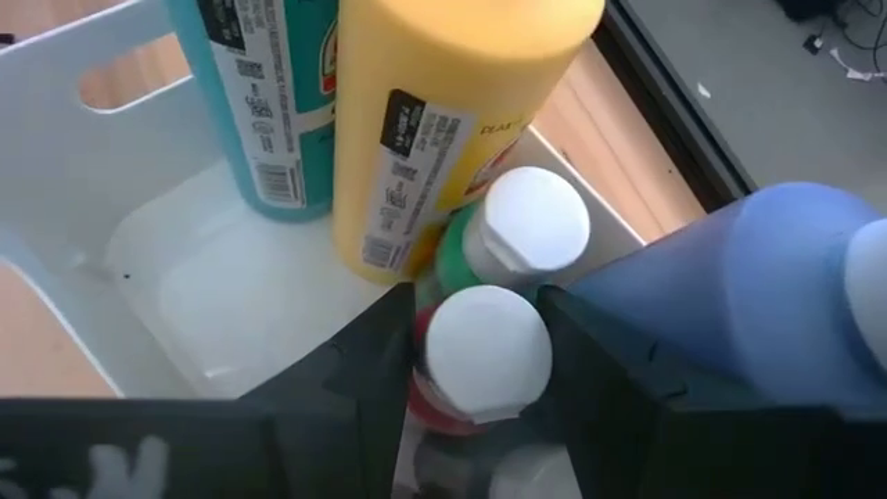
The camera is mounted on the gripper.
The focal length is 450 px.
Q1. In three-dimensional space, how far apart are the tall yellow bottle @ <453, 64> and the white cap @ <528, 230>, in cm? Number only.
A1. 4

Q2. How much jaw opening does the white cap @ <528, 230> require, in cm? Number only.
A2. 3

Q3. Out of the blue bottle @ <756, 289> and the white cap @ <528, 230>, which one is the farther away?
A3. white cap

